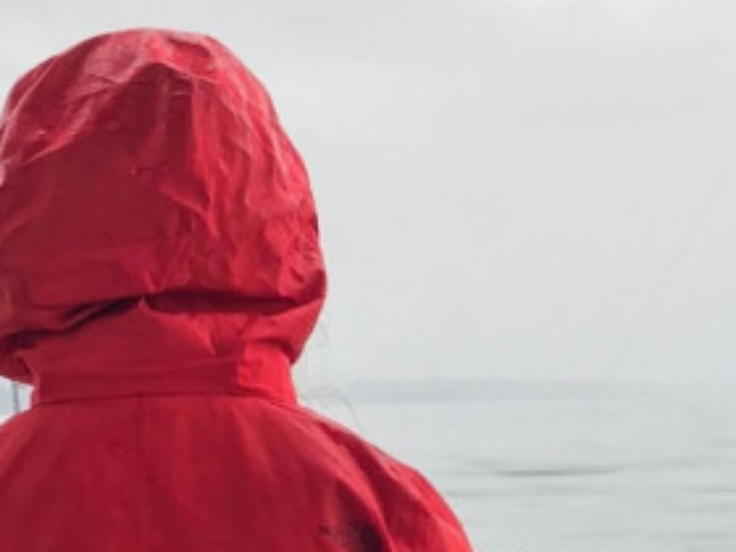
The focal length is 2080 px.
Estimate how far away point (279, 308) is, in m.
1.81
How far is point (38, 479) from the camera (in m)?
1.76
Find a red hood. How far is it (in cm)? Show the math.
Position in the image: (145, 224)
Opposite edges: (130, 32), (156, 379)
Size in pixels = √((156 − 130)² + (379 − 32)²) = 348 px
True size ≈ 29.9 cm
Depth = focal length × true size ÷ size in pixels = 2080 × 29.9 ÷ 348 = 178.7 cm
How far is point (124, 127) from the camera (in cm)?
179.3
